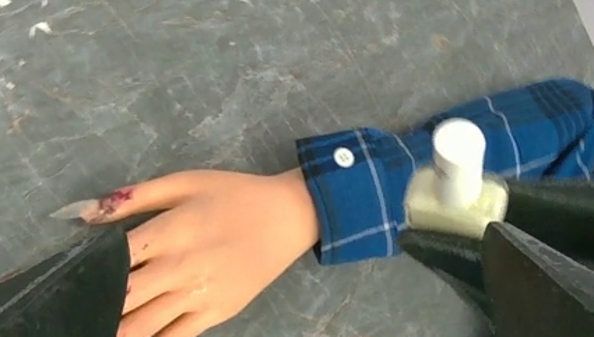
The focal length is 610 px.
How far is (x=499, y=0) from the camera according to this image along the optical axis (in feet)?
1.993

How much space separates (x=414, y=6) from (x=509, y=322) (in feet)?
1.468

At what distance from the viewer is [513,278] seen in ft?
0.409

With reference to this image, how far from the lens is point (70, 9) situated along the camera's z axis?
1.195 ft

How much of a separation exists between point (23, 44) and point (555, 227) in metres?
0.294

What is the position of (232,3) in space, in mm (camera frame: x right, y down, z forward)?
(-45, -117, 429)

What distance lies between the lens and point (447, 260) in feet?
0.724

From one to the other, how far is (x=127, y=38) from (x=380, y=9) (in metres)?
0.226

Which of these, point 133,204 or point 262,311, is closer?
point 133,204

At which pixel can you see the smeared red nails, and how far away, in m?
[116,202], 0.328 m

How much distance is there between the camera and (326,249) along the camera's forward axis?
0.363 m

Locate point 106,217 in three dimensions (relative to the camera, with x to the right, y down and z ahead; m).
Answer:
(-0.101, 0.026, 0.326)

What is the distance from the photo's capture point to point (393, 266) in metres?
0.440

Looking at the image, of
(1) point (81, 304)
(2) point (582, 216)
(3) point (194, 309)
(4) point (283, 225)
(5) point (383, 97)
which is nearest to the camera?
(1) point (81, 304)

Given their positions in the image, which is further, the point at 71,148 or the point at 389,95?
the point at 389,95

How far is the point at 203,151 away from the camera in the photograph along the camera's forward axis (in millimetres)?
385

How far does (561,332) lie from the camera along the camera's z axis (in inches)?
4.00

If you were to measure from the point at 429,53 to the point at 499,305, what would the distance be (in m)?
0.420
